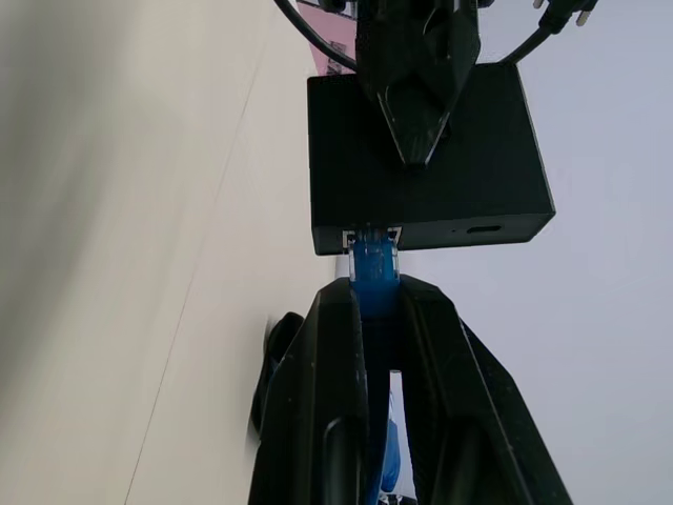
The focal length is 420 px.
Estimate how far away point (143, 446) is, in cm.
25.4
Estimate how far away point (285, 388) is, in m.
0.064
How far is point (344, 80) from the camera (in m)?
0.109
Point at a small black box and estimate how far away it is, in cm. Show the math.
Location: (480, 194)
Opposite edges: (310, 166), (538, 151)
Apparent size = √((538 − 310)² + (166 − 151)²) = 228 px
True size ≈ 5.7 cm
Depth = focal length × true size ÷ apparent size = 420 × 5.7 ÷ 228 = 10.5 cm
